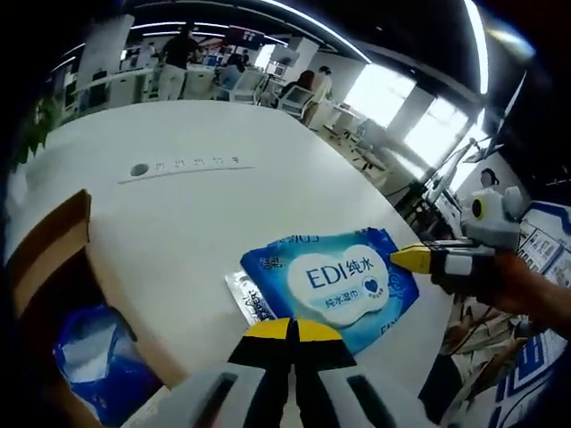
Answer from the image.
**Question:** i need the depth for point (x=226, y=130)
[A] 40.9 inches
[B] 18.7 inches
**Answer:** [B]

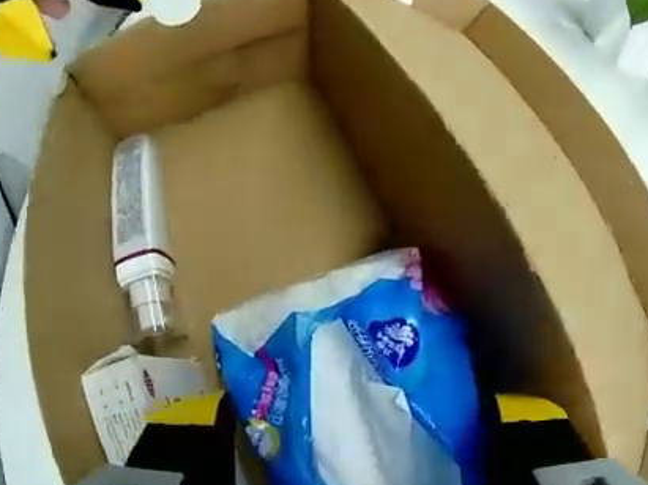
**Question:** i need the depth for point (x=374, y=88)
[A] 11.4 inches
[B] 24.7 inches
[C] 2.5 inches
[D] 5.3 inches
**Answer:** [D]

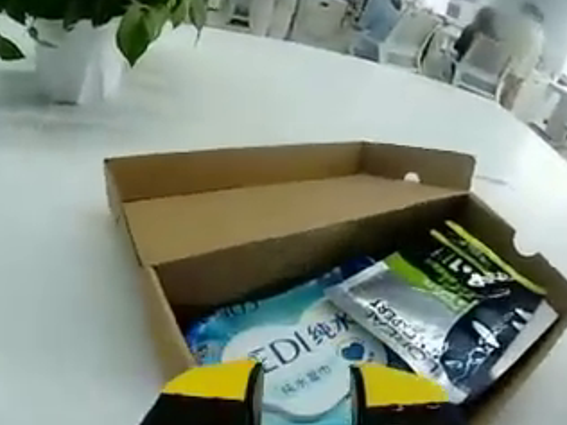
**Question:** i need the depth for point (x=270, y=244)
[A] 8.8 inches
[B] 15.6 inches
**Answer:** [A]

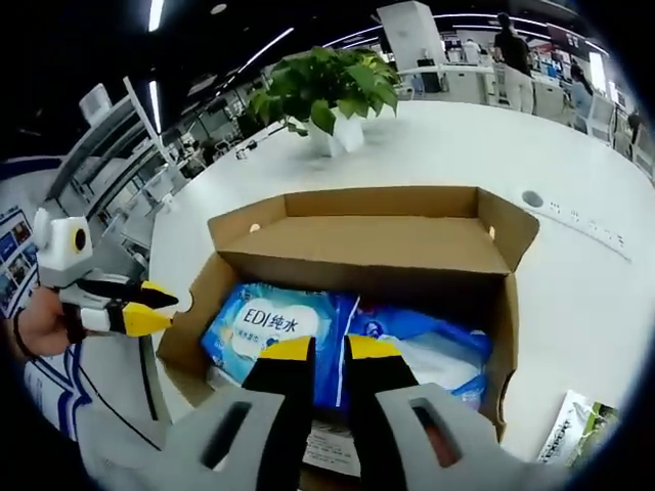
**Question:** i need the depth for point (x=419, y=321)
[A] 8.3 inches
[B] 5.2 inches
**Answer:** [B]

